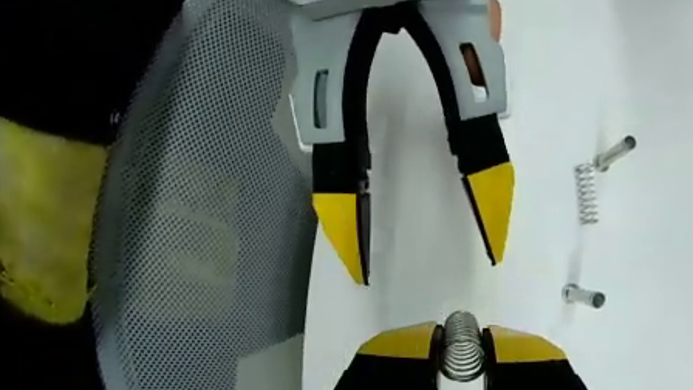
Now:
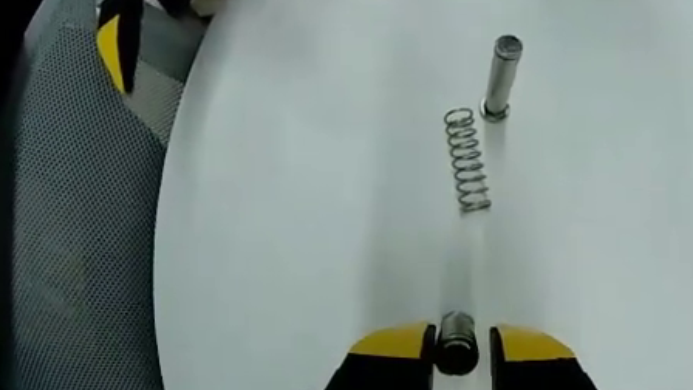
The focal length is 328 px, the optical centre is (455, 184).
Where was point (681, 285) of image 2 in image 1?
[689, 283]
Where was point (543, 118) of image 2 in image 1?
[626, 173]
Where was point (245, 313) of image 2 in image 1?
[423, 282]
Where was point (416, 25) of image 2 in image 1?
[554, 94]
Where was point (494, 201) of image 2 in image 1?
[597, 220]
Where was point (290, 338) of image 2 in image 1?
[460, 298]
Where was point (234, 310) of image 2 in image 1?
[412, 280]
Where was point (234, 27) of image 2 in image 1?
[397, 52]
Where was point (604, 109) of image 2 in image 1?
[659, 170]
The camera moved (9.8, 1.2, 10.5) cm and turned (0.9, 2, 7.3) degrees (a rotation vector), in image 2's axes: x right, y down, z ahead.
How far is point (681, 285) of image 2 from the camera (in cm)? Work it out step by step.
In image 1: (689, 283)
Lens distortion: too large to triangulate
Estimated depth ≈ 15.6 cm
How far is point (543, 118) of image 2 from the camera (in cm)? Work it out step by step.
In image 1: (626, 173)
Lens distortion: too large to triangulate
Estimated depth ≈ 18.0 cm
